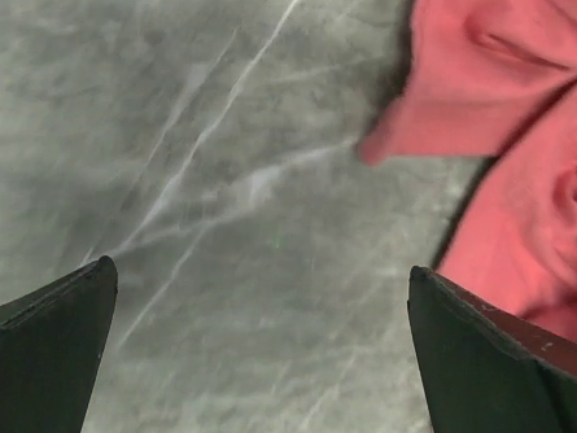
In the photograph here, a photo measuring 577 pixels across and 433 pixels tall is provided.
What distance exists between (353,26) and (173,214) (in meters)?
0.09

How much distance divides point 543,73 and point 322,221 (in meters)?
0.10

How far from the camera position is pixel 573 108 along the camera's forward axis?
8.32 inches

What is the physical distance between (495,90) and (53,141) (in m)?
0.15

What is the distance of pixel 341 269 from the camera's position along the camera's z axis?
21.2 cm

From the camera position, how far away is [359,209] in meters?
0.20

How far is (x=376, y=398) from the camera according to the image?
0.26m

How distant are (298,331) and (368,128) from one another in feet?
0.29

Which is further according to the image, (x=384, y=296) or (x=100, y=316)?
(x=384, y=296)

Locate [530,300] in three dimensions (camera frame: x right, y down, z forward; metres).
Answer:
(0.118, 0.041, 0.248)

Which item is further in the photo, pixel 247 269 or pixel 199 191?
pixel 247 269

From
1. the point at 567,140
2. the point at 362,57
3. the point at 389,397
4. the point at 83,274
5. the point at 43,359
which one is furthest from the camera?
the point at 389,397

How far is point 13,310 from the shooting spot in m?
0.10

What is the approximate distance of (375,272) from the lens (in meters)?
0.22

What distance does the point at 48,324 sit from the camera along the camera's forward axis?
0.349ft

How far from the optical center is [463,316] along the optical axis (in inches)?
4.14

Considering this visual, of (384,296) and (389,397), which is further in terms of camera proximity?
(389,397)

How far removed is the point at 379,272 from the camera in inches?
8.69

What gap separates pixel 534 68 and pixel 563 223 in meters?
0.08

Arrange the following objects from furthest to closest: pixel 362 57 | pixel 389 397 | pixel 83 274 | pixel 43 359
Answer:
pixel 389 397 → pixel 362 57 → pixel 83 274 → pixel 43 359

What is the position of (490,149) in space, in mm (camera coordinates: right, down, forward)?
(84, -28, 210)

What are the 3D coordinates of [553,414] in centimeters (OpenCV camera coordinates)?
(3.7, 2.8, 7.1)

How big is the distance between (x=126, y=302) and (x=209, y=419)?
7.3 cm
